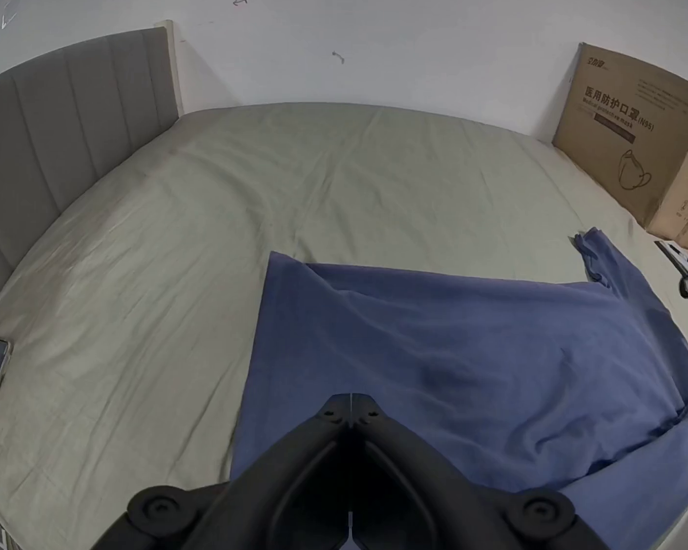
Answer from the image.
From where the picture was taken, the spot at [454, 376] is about 0.201 m away.
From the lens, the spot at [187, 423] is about 0.170 m away.
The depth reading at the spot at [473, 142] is 0.639 m.
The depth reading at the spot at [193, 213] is 0.349 m.
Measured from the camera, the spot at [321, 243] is 0.313 m away.
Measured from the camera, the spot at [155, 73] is 0.585 m away.
